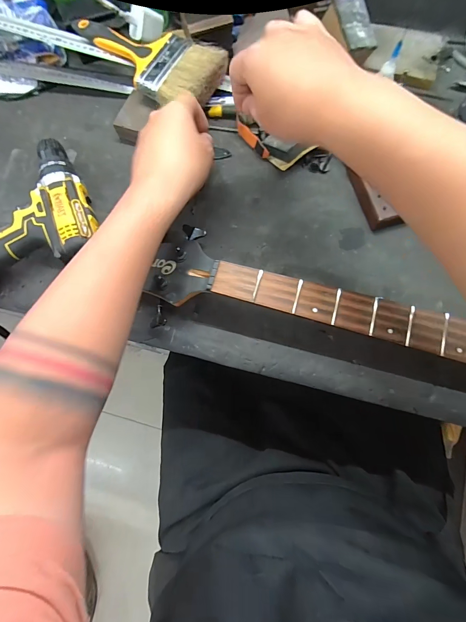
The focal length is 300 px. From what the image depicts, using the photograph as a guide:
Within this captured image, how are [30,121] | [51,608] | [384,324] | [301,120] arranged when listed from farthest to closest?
[30,121] → [384,324] → [301,120] → [51,608]

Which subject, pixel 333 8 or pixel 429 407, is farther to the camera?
pixel 333 8

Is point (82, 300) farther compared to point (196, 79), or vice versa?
point (196, 79)

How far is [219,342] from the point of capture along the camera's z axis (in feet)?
1.21

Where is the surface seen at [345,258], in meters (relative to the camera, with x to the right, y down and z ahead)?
(0.147, -0.069, 0.390)

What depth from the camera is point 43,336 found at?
0.756 feet

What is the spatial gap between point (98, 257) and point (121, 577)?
40.65 inches

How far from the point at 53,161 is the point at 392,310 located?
1.504 feet

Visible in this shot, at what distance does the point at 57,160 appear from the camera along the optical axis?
0.40m

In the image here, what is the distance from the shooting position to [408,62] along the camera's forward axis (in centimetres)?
46.5

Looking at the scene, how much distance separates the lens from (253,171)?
1.417 feet

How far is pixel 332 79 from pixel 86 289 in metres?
0.26

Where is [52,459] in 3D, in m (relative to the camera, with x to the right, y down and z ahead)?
(-0.130, 0.106, 0.214)

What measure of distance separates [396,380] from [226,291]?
0.22m

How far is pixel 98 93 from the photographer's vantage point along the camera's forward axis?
18.68 inches

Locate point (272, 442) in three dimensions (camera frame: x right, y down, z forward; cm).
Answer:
(7.2, 24.2, 54.8)

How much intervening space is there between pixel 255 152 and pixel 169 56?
0.17 m

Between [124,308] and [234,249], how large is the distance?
18.0cm

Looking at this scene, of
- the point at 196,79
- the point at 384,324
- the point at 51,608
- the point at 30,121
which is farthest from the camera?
the point at 30,121

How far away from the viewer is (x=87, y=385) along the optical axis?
247mm

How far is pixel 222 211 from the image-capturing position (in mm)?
417

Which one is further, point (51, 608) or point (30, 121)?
point (30, 121)

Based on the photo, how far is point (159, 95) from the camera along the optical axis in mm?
411
